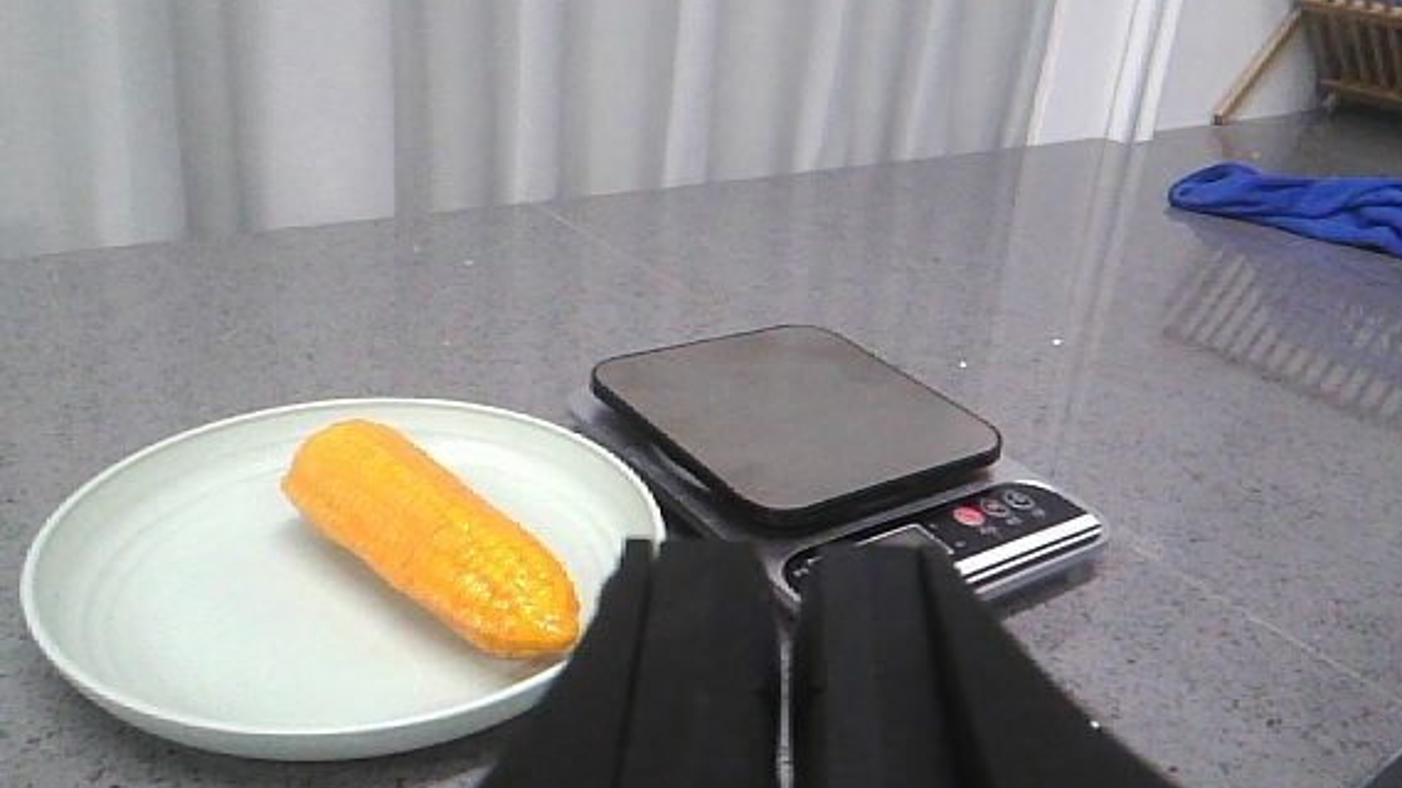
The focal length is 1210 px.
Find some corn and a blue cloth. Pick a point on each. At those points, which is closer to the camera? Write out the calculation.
Corn: at (363, 483), depth: about 40.5 cm
Blue cloth: at (1393, 217), depth: about 93.9 cm
Comparison: 40.5 < 93.9
Closer to the camera: corn
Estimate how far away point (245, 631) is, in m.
0.385
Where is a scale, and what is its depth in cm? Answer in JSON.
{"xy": [779, 439], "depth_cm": 47.8}
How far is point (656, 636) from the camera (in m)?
0.097
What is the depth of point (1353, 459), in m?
0.588
